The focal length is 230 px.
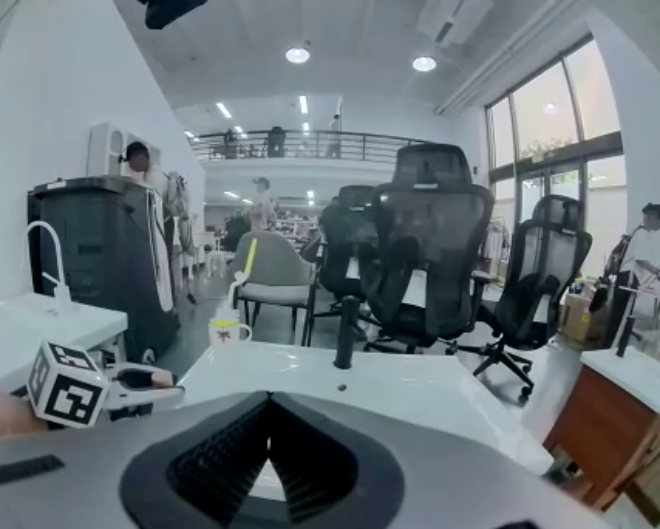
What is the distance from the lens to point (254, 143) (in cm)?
492.6

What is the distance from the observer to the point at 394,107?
17.139 feet

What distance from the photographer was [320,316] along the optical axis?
2.028 meters

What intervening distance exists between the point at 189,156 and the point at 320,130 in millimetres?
3013

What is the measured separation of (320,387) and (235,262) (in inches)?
35.51

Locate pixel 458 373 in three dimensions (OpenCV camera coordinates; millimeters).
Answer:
(350, 277, 570)

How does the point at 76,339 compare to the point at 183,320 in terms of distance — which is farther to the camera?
the point at 183,320

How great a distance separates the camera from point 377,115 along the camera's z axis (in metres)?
5.230

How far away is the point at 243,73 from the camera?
448.0 cm

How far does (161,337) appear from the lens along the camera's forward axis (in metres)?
1.129

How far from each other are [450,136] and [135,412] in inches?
277.51

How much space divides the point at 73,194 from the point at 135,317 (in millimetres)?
677

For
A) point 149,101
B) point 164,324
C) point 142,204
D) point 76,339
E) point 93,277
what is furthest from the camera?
point 149,101

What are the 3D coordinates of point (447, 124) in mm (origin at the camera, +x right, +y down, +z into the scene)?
(3037, -3447, 5367)

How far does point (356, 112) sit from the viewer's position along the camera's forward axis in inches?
203.18

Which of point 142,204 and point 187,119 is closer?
point 142,204

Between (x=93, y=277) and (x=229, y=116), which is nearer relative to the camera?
(x=93, y=277)

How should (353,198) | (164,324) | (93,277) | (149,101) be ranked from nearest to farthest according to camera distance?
(93,277), (164,324), (353,198), (149,101)

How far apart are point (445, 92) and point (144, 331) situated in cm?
700.3

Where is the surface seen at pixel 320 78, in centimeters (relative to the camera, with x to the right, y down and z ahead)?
(-1.5, -435.0, 478.4)

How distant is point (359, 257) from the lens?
5.553 feet

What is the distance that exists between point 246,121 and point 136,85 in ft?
10.754

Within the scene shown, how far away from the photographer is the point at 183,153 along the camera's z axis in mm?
3224
